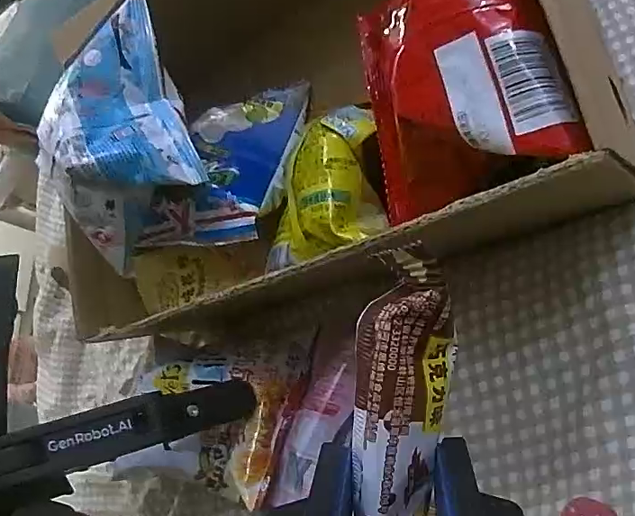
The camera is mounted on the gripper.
Checking: how far is pixel (456,194) from pixel (223,4), in centimeters? Just the number. 20.3
Work out how far pixel (456,194) is from the camera's viewpoint. Give it in centimeters. Just the number. 19.4
Guess how far pixel (577,179) is from the lens. Give it in centimeters. Just the number. 14.0
Depth of pixel (344,90) from the viewer, in centimeters? Just the number. 29.7
quick q: pixel (223,4) under 14 cm from the cam? No
Depth of pixel (444,455) from the viewer, in centimeters? Just the number. 10.3
Tell me whether pixel (340,96) is closer to the camera than pixel (539,202). No
Not the pixel distance, the real one: how far is pixel (539,202) from pixel (340,96), in centimeters? Just the number. 16.6
